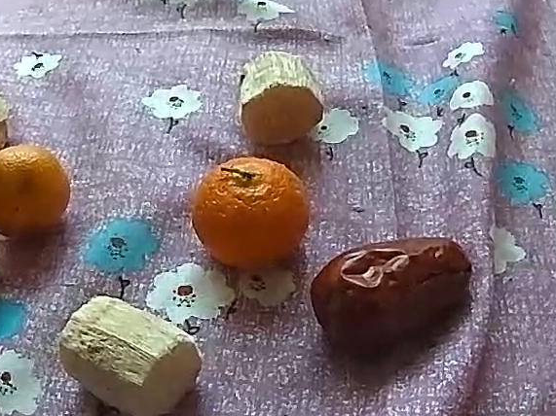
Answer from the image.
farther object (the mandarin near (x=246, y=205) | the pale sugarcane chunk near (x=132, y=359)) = mandarin
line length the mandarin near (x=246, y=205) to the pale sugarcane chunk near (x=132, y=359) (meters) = 0.06
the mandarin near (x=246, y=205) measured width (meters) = 0.04
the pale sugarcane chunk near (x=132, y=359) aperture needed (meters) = 0.04
